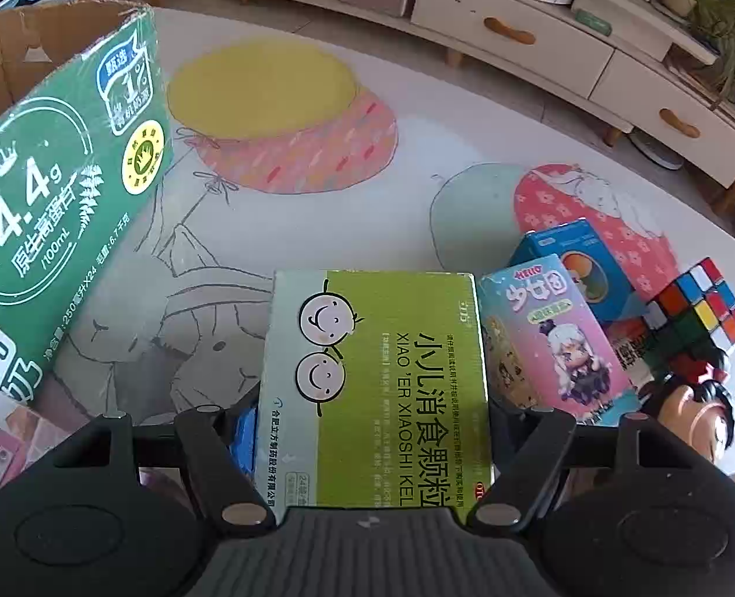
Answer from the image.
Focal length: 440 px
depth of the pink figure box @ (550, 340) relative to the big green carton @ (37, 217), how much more 3.5 cm
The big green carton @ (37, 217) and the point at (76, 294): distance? 5.1 cm
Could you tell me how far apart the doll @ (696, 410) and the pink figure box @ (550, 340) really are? 7.4 cm
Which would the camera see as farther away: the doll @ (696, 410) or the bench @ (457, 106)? The bench
